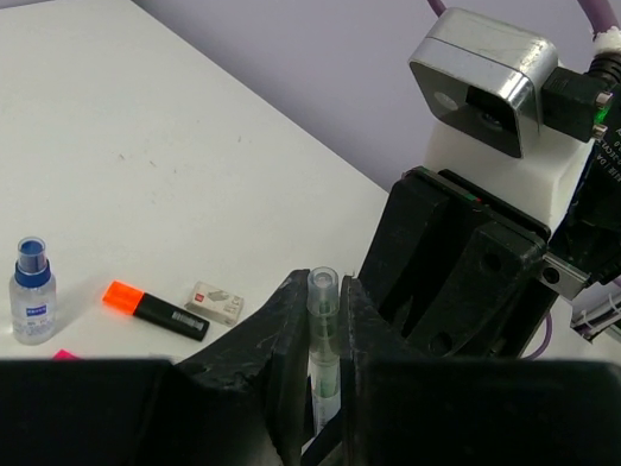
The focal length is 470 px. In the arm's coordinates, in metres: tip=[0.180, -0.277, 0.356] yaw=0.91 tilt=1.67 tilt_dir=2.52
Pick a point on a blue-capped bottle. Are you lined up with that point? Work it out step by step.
Blue-capped bottle: pixel (31, 283)
Where the gripper would land if lowered vertically: below the picture
Offset right in the picture ≈ -0.140 m
Offset up in the picture ≈ 0.128 m
Picture right, in the arm's axes = (cos(yaw), sin(yaw)) = (cos(0.91), sin(0.91)) = (0.614, 0.790)
Picture up, in the arm's axes = (-sin(yaw), cos(yaw)) = (-0.790, 0.614)
Move = offset right * picture right + offset up * picture up = -0.140 * (0.614, 0.790) + 0.128 * (-0.790, 0.614) = (-0.187, -0.032) m
New position = tip + move = (0.180, -0.277) + (-0.187, -0.032) = (-0.007, -0.309) m
Length of the move = sqrt((-0.187)^2 + (-0.032)^2) = 0.190 m
Lined up (within 0.02 m)? 0.190 >= 0.02, so no
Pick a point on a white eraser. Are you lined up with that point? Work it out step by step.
White eraser: pixel (208, 301)
Where the gripper would land if lowered vertically: below the picture
Offset right in the picture ≈ -0.001 m
Offset up in the picture ≈ 0.208 m
Picture right, in the arm's axes = (cos(yaw), sin(yaw)) = (cos(0.91), sin(0.91)) = (0.614, 0.790)
Picture up, in the arm's axes = (-sin(yaw), cos(yaw)) = (-0.790, 0.614)
Move = offset right * picture right + offset up * picture up = -0.001 * (0.614, 0.790) + 0.208 * (-0.790, 0.614) = (-0.165, 0.127) m
New position = tip + move = (0.180, -0.277) + (-0.165, 0.127) = (0.015, -0.150) m
Length of the move = sqrt((-0.165)^2 + 0.127^2) = 0.208 m
Lined up (within 0.02 m)? 0.208 >= 0.02, so no
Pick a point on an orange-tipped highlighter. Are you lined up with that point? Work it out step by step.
Orange-tipped highlighter: pixel (132, 301)
Where the gripper would land if lowered vertically: below the picture
Offset right in the picture ≈ -0.073 m
Offset up in the picture ≈ 0.187 m
Picture right, in the arm's axes = (cos(yaw), sin(yaw)) = (cos(0.91), sin(0.91)) = (0.614, 0.790)
Picture up, in the arm's axes = (-sin(yaw), cos(yaw)) = (-0.790, 0.614)
Move = offset right * picture right + offset up * picture up = -0.073 * (0.614, 0.790) + 0.187 * (-0.790, 0.614) = (-0.193, 0.057) m
New position = tip + move = (0.180, -0.277) + (-0.193, 0.057) = (-0.013, -0.220) m
Length of the move = sqrt((-0.193)^2 + 0.057^2) = 0.201 m
Lined up (within 0.02 m)? 0.201 >= 0.02, so no
